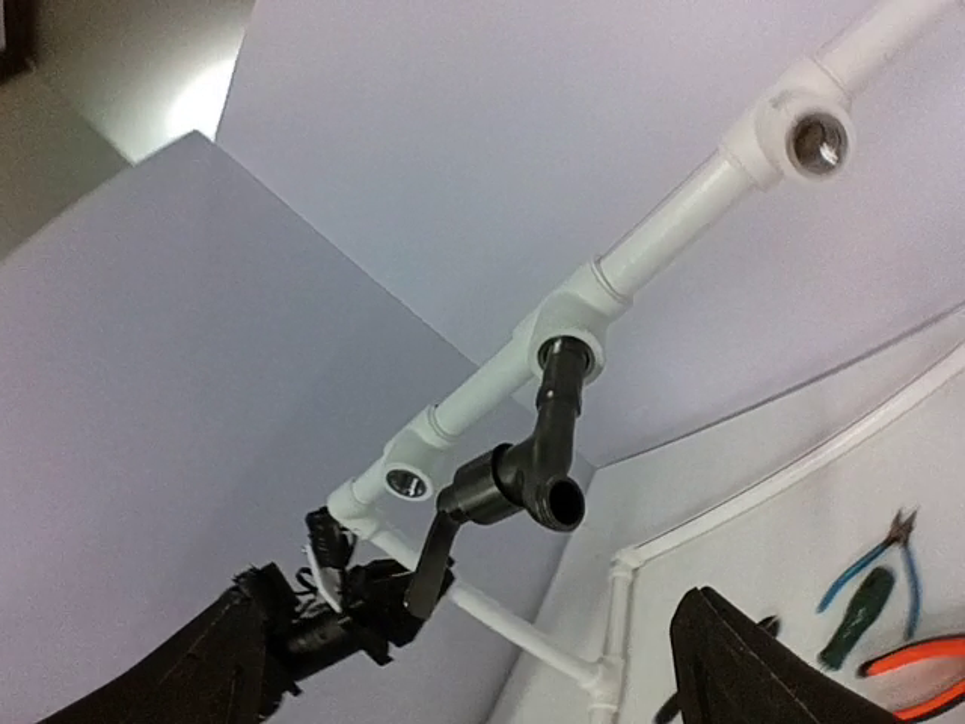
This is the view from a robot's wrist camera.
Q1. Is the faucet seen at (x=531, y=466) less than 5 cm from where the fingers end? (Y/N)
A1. N

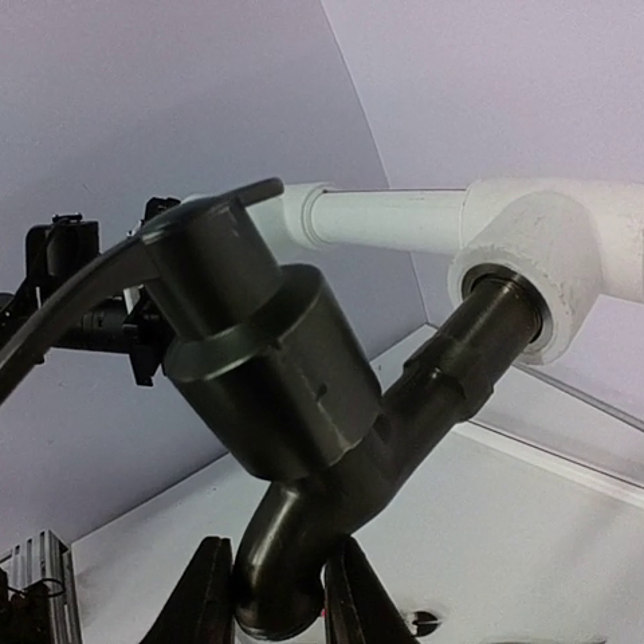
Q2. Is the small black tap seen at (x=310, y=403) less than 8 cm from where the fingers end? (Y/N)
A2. Y

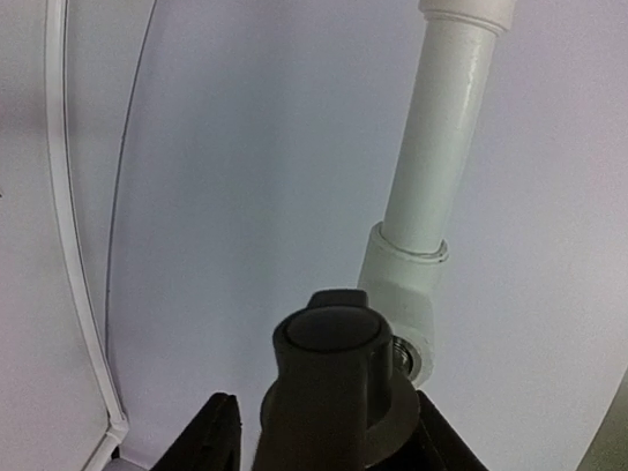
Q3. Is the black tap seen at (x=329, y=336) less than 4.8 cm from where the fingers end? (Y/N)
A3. Y

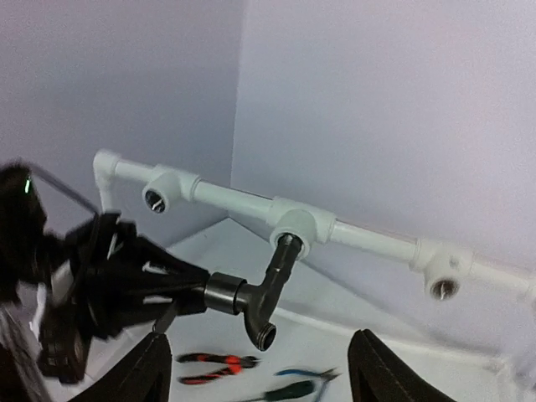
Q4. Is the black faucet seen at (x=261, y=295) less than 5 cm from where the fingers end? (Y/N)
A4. N

